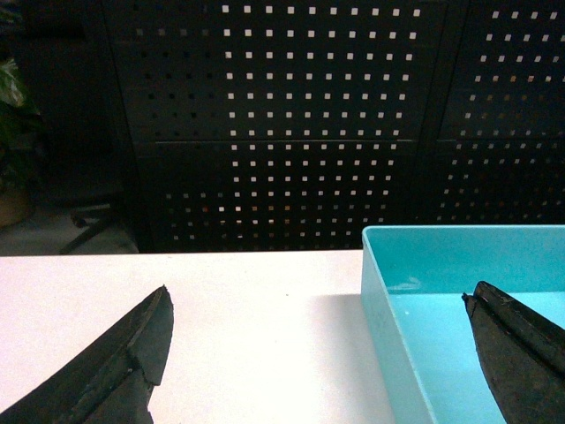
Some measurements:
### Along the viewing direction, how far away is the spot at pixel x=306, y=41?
It's 63.9 cm away.

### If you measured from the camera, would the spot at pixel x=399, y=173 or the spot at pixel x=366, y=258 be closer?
The spot at pixel x=366, y=258 is nearer.

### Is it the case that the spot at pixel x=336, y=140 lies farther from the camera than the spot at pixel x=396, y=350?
yes

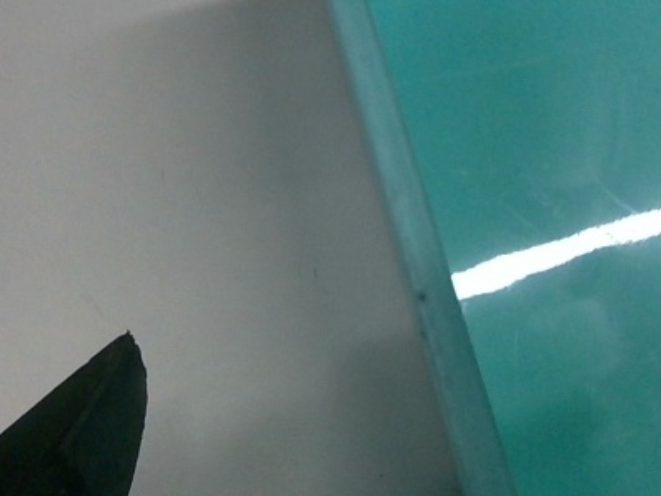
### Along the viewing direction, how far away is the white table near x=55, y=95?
It's 19.0 cm away.

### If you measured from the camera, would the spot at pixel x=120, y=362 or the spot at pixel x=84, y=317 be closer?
The spot at pixel x=120, y=362 is nearer.

